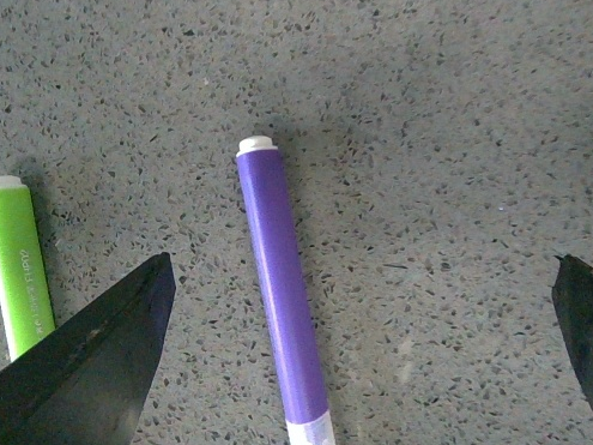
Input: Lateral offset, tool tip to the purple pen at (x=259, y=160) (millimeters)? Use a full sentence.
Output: I need to move sideways to line up with the purple pen at (x=259, y=160), and the move is 28 mm left.
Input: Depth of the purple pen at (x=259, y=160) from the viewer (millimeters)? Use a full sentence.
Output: The distance between the lens and the purple pen at (x=259, y=160) is 165 mm.
